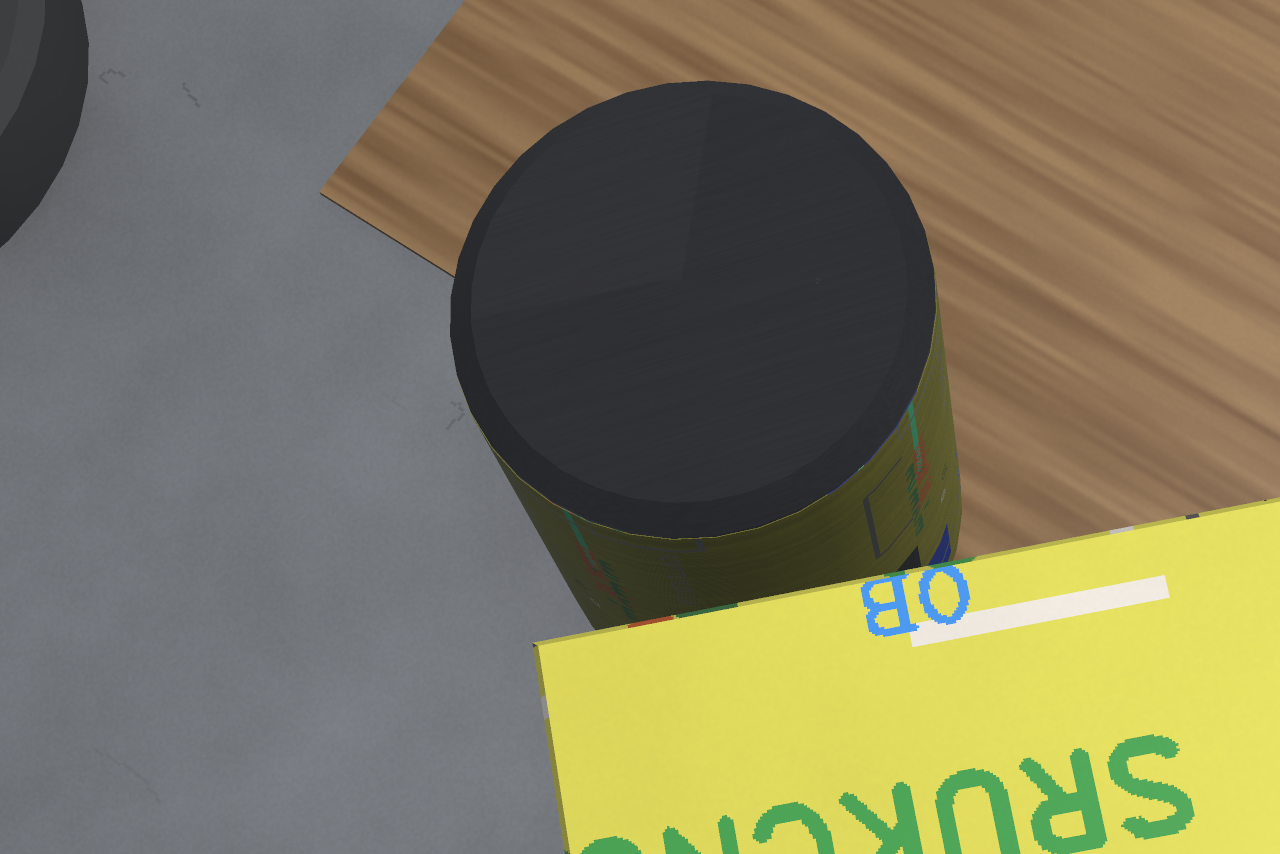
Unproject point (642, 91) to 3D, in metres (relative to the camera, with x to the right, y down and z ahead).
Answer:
(0.000, -0.052, 0.474)

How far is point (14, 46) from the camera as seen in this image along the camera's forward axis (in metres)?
0.58

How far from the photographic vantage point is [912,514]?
49.2 cm

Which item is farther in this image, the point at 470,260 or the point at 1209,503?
the point at 1209,503

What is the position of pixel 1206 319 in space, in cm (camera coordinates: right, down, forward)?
(10.4, -2.0, 56.2)

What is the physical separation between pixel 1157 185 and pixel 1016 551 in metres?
0.20

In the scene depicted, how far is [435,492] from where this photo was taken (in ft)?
1.88

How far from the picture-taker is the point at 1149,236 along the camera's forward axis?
0.57 m

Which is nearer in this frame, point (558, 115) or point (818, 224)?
point (818, 224)

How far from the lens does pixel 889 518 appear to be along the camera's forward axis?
48.1cm

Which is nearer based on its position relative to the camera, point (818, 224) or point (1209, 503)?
point (818, 224)

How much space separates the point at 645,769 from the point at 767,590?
0.308 ft

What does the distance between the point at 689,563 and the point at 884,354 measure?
0.04 m

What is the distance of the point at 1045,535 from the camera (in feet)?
1.81

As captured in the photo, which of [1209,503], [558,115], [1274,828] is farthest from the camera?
[558,115]

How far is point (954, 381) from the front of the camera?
1.852ft

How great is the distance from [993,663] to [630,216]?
108 millimetres

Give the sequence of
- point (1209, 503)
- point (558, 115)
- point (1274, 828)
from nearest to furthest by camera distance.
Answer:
1. point (1274, 828)
2. point (1209, 503)
3. point (558, 115)

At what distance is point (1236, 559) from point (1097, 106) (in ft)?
0.68

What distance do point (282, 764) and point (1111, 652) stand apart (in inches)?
8.52

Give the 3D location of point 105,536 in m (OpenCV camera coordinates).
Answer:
(-0.101, 0.021, 0.579)

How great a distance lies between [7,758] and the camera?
1.861 feet

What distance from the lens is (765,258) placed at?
1.504ft
